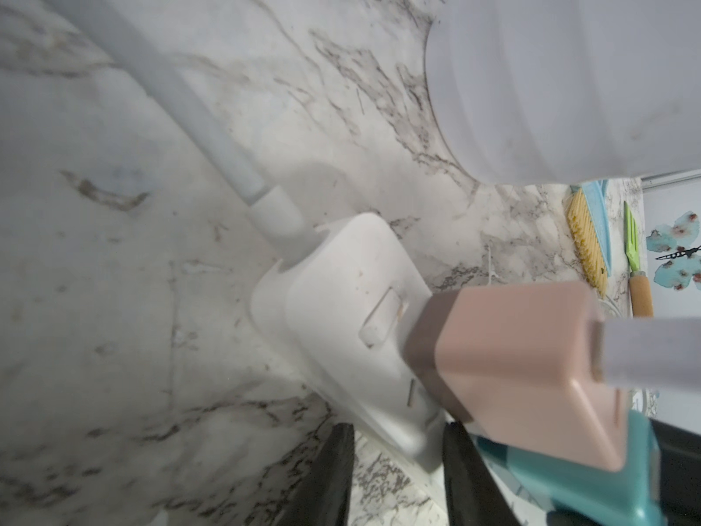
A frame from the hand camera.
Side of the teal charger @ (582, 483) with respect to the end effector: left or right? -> For the teal charger @ (582, 483), it's right.
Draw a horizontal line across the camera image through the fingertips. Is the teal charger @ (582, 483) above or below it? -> The teal charger @ (582, 483) appears below the fingertips in the camera image.
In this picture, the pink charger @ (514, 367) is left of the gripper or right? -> Right, judging by the image.
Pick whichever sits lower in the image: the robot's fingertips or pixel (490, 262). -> The robot's fingertips are lower in the image.
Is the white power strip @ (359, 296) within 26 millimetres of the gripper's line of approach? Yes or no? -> no
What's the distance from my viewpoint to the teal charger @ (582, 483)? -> I'd say 78 millimetres.
